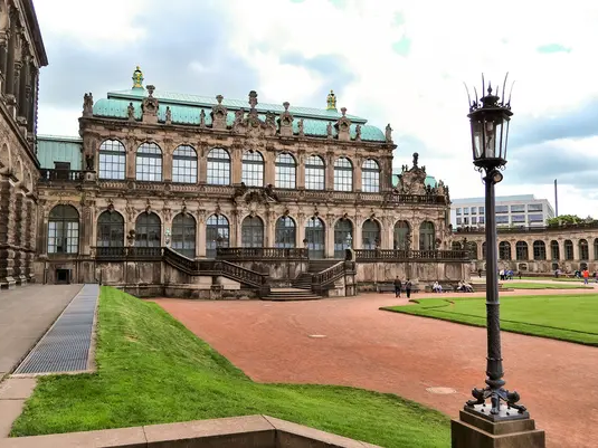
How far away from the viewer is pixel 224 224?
164 feet

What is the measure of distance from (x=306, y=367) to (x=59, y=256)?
1441 inches

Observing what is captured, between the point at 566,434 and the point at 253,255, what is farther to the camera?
the point at 253,255

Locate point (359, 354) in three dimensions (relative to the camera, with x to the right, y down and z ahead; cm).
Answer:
(193, 418, 1596)

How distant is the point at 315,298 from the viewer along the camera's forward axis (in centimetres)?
3777

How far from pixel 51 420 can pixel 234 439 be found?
2.13 meters

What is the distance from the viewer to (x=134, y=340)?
1158cm

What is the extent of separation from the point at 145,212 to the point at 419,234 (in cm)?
3043

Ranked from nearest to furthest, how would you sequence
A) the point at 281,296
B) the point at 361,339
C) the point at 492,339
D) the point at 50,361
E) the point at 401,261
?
the point at 492,339
the point at 50,361
the point at 361,339
the point at 281,296
the point at 401,261

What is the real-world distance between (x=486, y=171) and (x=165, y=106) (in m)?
49.0

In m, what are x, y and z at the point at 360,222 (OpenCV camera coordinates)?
(6.77, -0.13, 55.09)

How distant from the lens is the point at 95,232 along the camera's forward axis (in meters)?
45.2

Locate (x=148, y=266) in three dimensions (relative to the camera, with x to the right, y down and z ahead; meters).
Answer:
(-12.20, 3.43, 39.89)

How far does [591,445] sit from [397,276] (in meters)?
39.0

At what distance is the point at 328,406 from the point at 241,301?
27.1 metres

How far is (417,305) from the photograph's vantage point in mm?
32386

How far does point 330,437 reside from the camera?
238 inches

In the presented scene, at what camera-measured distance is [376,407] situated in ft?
32.6

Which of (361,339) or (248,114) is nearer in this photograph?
(361,339)

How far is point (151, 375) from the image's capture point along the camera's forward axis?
822 centimetres

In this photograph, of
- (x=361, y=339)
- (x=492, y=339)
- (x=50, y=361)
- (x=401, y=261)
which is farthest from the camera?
(x=401, y=261)

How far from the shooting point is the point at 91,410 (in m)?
6.12

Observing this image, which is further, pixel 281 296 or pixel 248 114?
pixel 248 114
